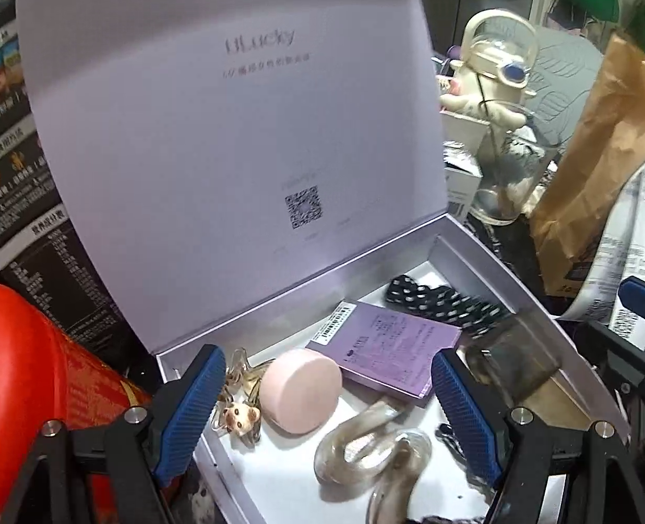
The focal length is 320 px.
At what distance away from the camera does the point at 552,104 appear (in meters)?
0.448

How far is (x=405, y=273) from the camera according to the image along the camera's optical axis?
0.834ft

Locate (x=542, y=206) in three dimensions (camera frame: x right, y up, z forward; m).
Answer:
(0.219, 0.055, 0.261)

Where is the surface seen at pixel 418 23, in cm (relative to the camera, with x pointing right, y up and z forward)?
(5.8, 14.7, 15.0)

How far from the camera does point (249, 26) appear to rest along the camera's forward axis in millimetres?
115

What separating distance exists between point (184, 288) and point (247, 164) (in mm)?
69

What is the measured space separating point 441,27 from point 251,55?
320.0 cm

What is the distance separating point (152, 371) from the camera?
0.201 metres

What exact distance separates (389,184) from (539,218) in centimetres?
19.6

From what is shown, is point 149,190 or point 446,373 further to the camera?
point 149,190

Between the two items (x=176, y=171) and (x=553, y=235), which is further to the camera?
(x=553, y=235)

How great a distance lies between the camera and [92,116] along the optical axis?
0.328 ft

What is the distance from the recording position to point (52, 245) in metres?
0.122

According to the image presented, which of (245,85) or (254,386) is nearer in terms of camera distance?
(245,85)

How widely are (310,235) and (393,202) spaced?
6.0cm

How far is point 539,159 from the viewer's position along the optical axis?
0.769 feet

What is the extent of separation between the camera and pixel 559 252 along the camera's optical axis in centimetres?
22.4
